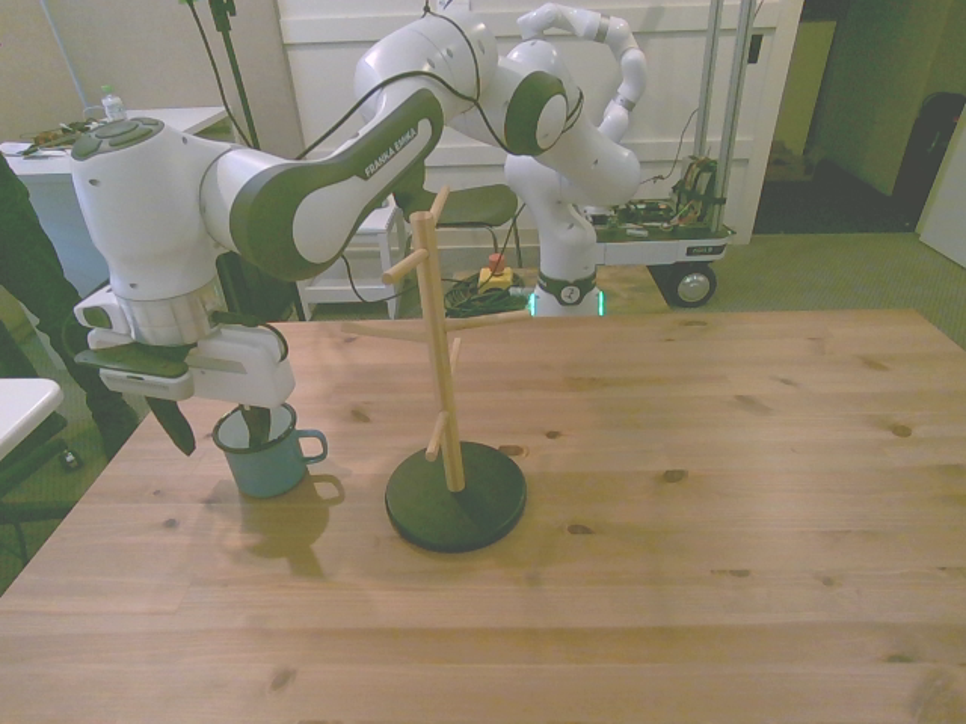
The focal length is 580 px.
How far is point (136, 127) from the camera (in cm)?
45.3
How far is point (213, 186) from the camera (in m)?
0.499
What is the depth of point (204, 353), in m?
0.547
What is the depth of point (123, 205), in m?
0.448
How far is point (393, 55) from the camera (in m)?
0.601
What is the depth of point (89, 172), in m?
0.437
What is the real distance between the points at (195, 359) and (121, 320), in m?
0.070
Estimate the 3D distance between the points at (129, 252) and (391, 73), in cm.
30.3
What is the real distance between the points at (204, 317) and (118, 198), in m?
0.120
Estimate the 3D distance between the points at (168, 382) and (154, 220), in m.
0.185
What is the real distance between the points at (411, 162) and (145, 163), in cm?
23.3
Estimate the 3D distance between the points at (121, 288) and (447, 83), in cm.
38.7
